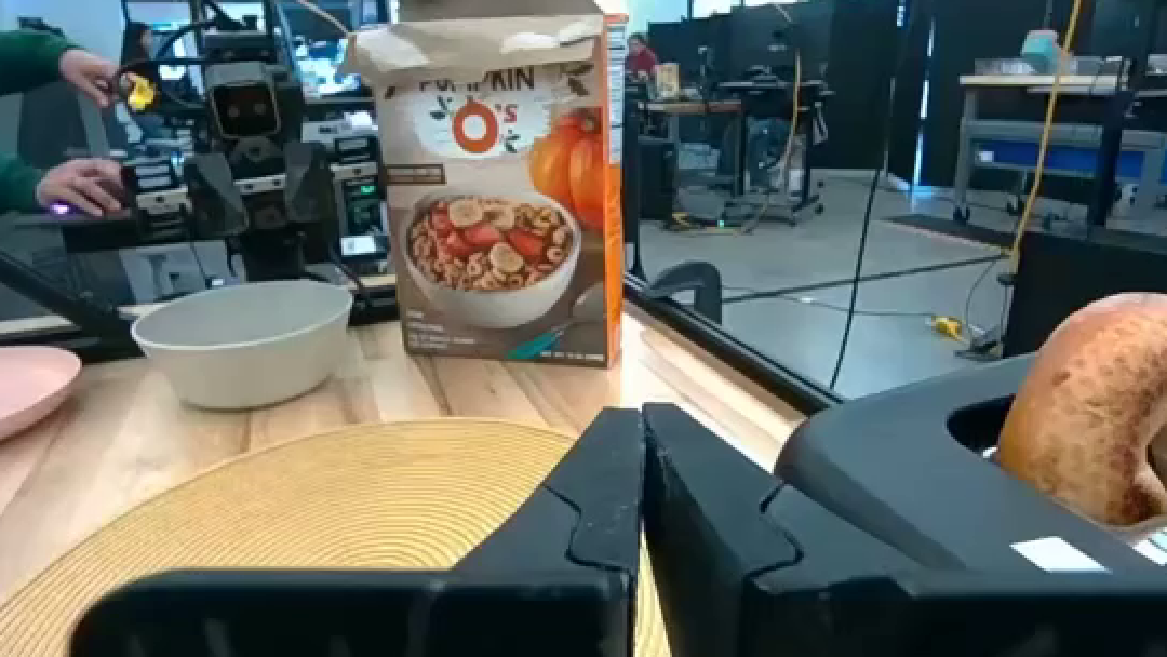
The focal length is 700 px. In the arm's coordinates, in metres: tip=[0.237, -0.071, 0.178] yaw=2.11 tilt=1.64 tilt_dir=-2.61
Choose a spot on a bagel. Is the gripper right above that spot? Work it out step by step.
Bagel: pixel (1139, 428)
Going straight down, the gripper lands: below the image
Offset right in the image ≈ 0.128 m
Offset up in the image ≈ 0.055 m
Image right, in the arm's axes = (cos(yaw), sin(yaw)) = (cos(2.11), sin(2.11)) = (-0.513, 0.858)
Image up, in the arm's axes = (-sin(yaw), cos(yaw)) = (-0.858, -0.513)
Move = offset right × image right + offset up × image up = 0.128 × (-0.513, 0.858) + 0.055 × (-0.858, -0.513) = (-0.113, 0.082) m
New position = tip + move = (0.237, -0.071) + (-0.113, 0.082) = (0.124, 0.011) m
Length of the move = √((-0.113)² + 0.082²) = 0.140 m
Lined up (within 0.02 m)? 0.140 ≥ 0.02, so no
